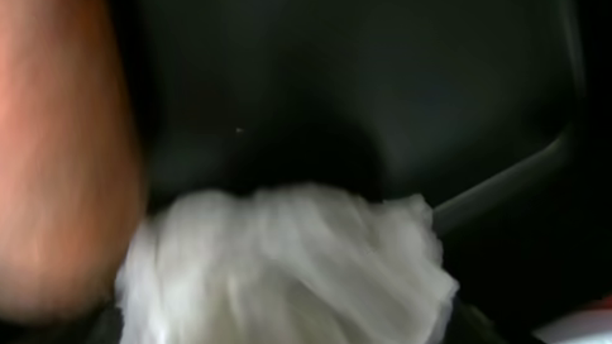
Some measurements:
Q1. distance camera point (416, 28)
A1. 11.0cm

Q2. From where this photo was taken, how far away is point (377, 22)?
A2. 10.9cm

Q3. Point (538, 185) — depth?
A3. 12.7cm

